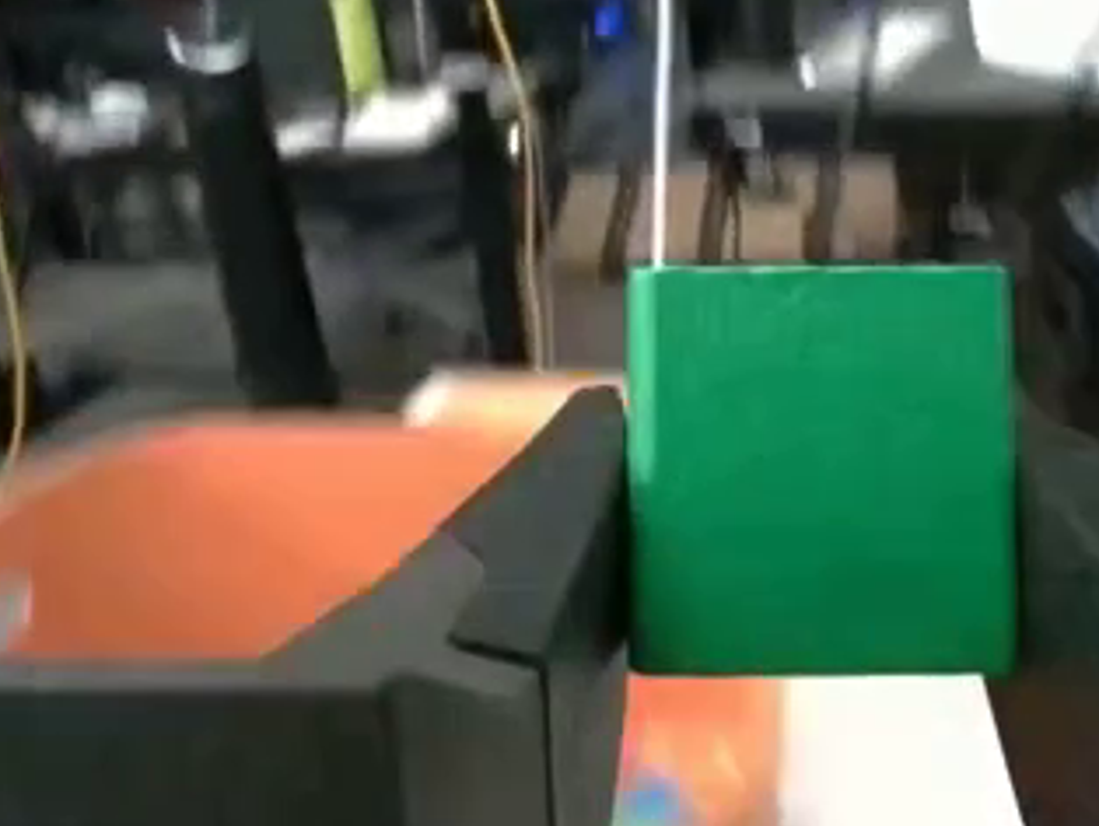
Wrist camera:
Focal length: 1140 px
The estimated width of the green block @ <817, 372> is 1.2 in.
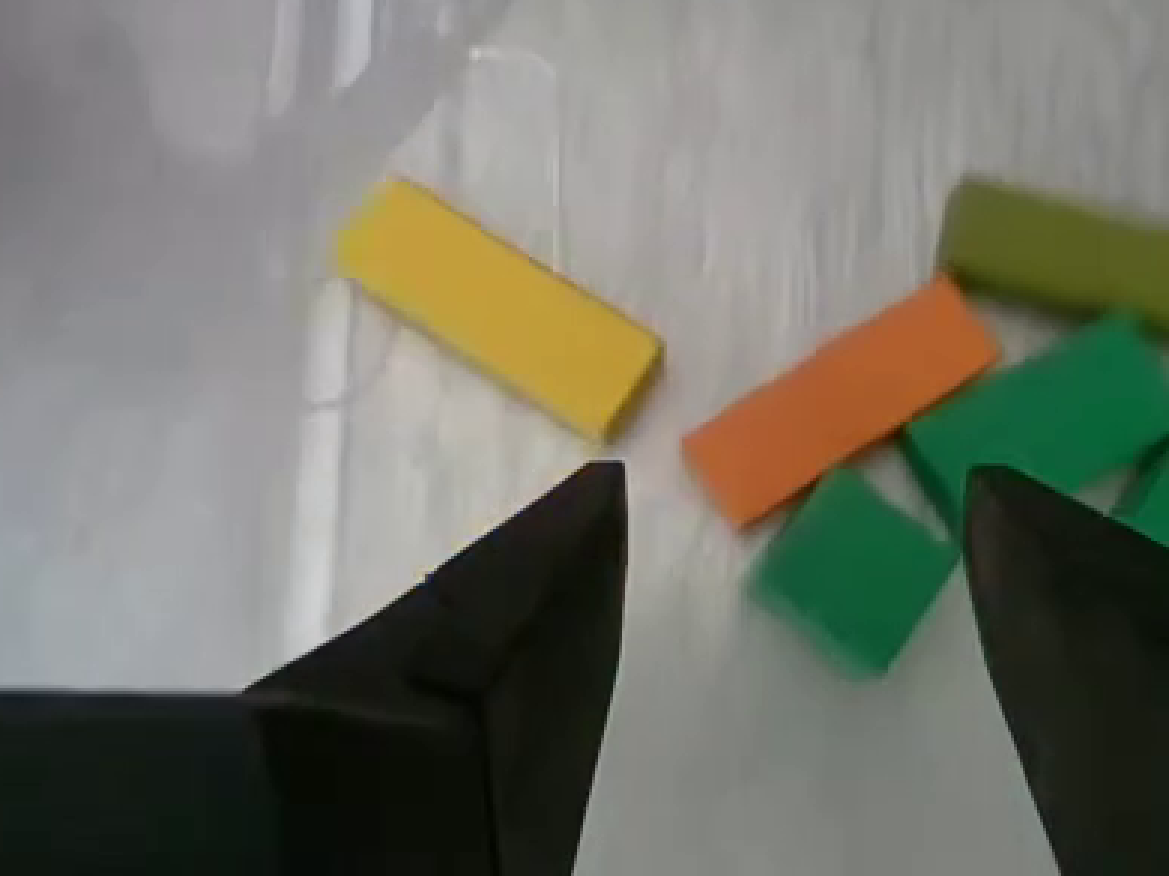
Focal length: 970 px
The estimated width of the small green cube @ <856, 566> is 1.3 in.
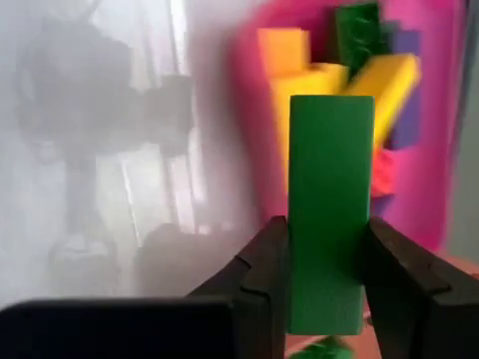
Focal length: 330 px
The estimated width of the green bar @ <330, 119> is 0.9 in.
